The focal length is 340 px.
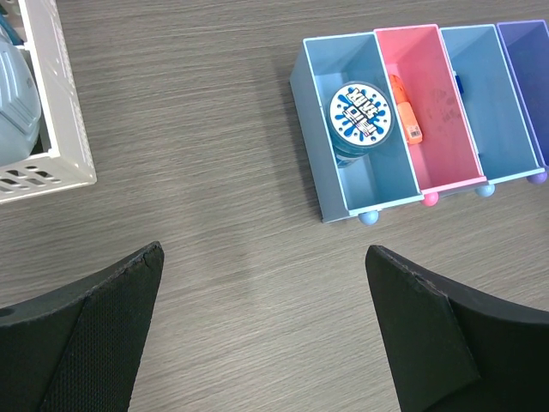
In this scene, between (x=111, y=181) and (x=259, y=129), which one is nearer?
(x=111, y=181)

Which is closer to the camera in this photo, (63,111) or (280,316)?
(63,111)

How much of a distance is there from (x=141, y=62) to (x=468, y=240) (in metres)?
0.413

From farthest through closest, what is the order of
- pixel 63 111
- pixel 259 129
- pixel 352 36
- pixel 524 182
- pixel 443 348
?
pixel 524 182
pixel 259 129
pixel 352 36
pixel 63 111
pixel 443 348

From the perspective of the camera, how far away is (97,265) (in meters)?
0.305

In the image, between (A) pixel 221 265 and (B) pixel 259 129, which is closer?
(A) pixel 221 265

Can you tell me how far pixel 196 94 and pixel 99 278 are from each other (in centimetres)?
28.6

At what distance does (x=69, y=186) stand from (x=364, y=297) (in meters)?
0.309

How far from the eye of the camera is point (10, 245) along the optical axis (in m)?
0.292

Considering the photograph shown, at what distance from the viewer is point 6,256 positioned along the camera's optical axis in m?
0.290

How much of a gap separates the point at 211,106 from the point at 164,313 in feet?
0.692

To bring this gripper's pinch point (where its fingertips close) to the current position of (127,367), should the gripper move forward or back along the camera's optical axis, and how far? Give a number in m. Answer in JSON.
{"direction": "back", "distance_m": 0.040}

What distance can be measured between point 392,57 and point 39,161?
365 millimetres

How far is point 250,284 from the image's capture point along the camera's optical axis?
1.090 ft

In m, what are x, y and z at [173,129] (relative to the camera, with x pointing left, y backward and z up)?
(0.102, -0.338, 0.079)

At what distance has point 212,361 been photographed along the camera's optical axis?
12.35 inches

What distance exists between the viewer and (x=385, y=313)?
4.95 inches

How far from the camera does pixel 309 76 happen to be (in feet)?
1.018

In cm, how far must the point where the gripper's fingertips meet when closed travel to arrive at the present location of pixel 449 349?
8.3

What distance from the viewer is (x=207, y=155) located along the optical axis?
1.121ft

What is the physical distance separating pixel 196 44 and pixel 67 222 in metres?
0.222

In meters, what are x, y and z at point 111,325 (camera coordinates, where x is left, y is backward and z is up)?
(0.048, -0.098, -0.035)

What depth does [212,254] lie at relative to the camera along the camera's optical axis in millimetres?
328

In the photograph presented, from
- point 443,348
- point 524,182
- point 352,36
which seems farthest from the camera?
point 524,182

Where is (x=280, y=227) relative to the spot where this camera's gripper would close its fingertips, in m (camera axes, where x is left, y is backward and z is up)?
(-0.008, -0.198, -0.002)

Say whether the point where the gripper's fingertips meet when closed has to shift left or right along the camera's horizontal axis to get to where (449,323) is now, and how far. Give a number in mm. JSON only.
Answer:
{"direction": "right", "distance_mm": 47}

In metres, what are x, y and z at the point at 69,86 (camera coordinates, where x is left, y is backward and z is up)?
(0.187, -0.303, 0.111)
